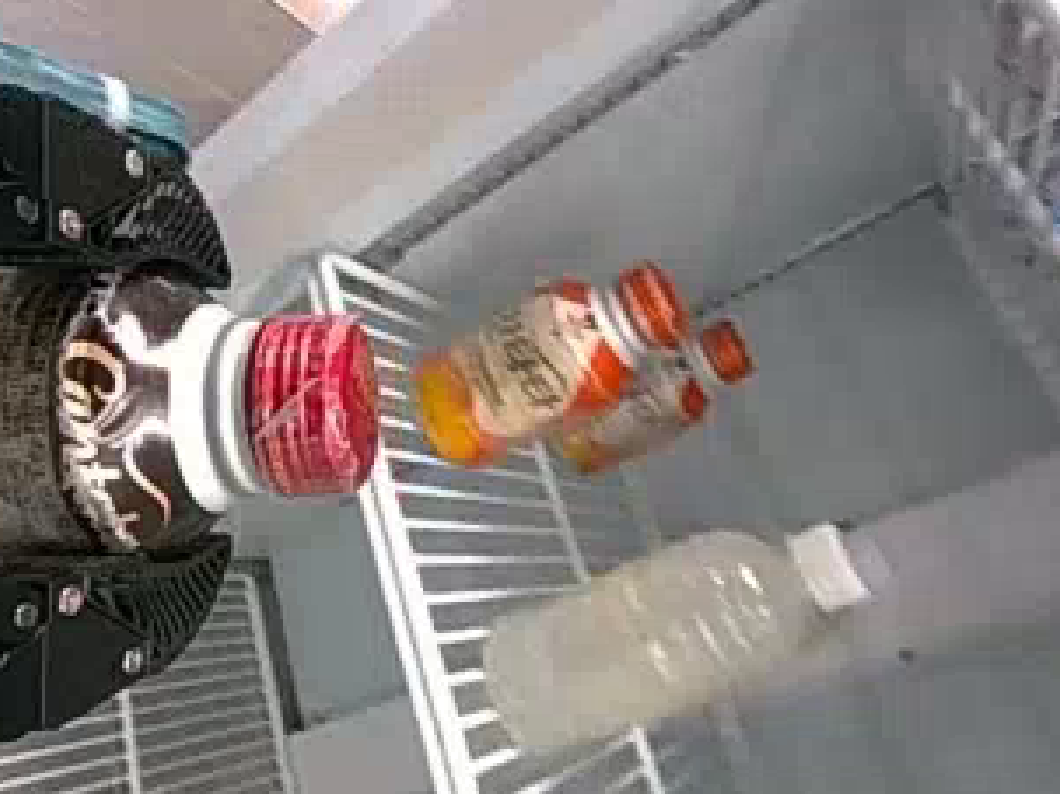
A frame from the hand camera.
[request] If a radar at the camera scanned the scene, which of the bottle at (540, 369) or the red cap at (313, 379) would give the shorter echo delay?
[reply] the red cap
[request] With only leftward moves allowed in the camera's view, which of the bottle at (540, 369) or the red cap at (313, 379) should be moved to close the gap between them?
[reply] the bottle
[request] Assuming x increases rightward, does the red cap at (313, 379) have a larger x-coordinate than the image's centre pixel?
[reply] no
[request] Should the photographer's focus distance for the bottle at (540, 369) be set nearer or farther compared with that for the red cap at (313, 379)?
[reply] farther
